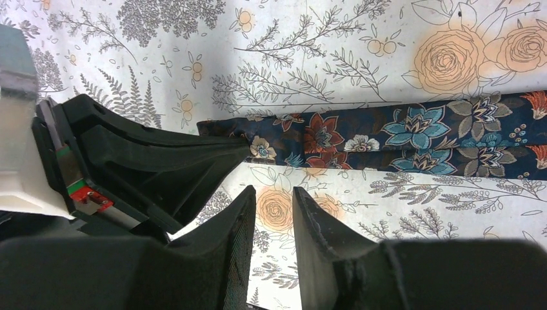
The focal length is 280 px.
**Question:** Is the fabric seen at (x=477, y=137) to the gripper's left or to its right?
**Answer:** right

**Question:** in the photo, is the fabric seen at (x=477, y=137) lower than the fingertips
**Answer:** nope

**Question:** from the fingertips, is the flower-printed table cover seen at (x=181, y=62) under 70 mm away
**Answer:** nope

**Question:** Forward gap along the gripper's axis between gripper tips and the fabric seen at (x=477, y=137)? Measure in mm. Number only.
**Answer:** 40

